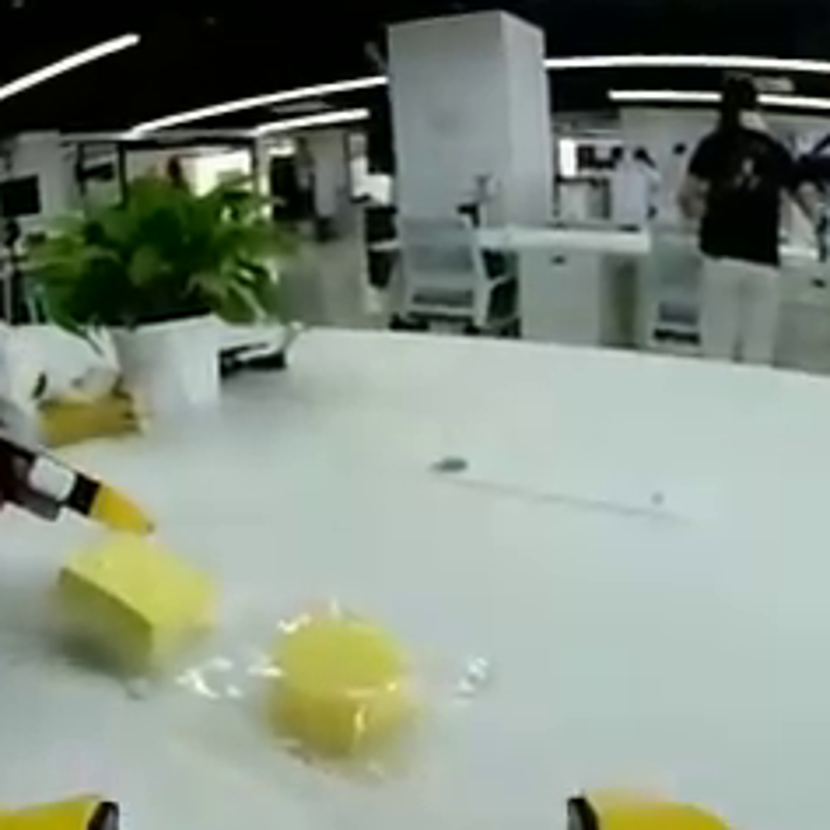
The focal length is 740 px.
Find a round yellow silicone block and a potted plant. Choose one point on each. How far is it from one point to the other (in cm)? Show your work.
Round yellow silicone block: pixel (348, 695), depth ≈ 36.6 cm
Potted plant: pixel (162, 264), depth ≈ 87.8 cm
Gap across the image ≈ 44.1 cm
Depth gap = 87.8 - 36.6 = 51.2 cm
Straight-line distance = √(gap across the image² + depth gap²) = √(44.1² + 51.2²) = 67.6 cm
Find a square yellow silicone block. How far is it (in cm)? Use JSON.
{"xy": [138, 600], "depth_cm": 45.2}
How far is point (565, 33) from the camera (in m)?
5.270
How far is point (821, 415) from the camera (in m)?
0.805
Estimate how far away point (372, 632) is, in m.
0.413
